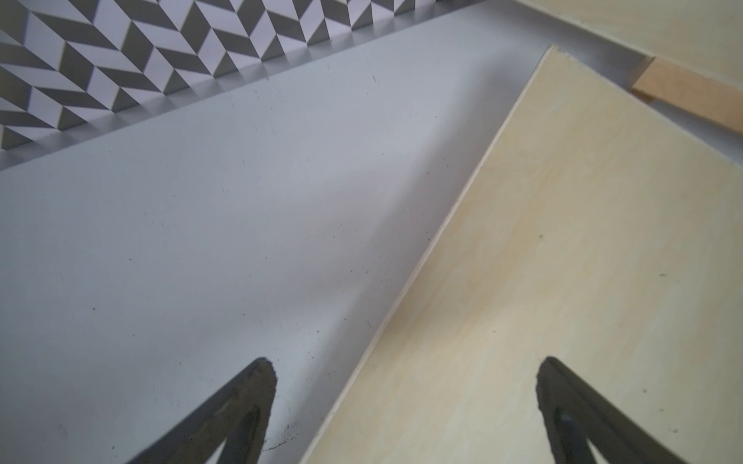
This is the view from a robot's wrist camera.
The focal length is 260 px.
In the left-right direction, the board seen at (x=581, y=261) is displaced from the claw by 13.4 cm right.
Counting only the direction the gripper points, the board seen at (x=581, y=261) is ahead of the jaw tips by 9.1 cm.
